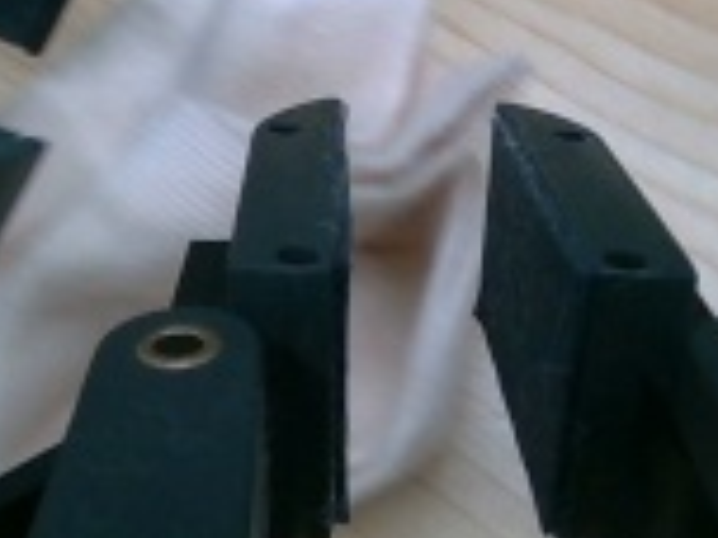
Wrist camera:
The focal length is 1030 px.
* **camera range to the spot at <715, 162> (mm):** 182
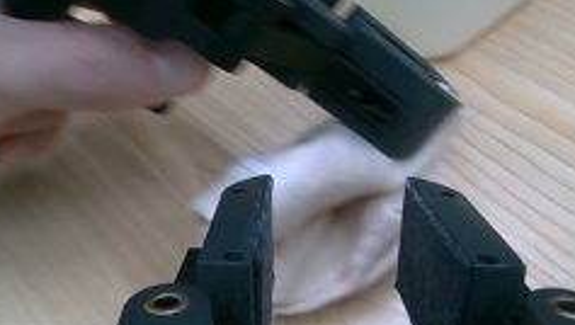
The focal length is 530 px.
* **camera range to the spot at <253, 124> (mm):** 215
